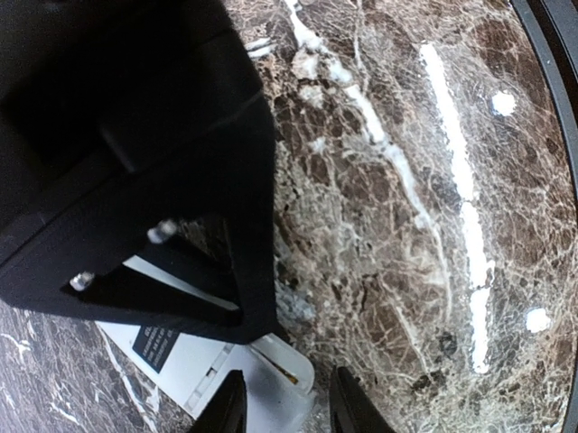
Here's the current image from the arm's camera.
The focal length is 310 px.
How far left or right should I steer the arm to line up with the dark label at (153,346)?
Around 5.6 centimeters to the left.
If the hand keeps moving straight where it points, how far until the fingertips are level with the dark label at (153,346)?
2.0 centimeters.
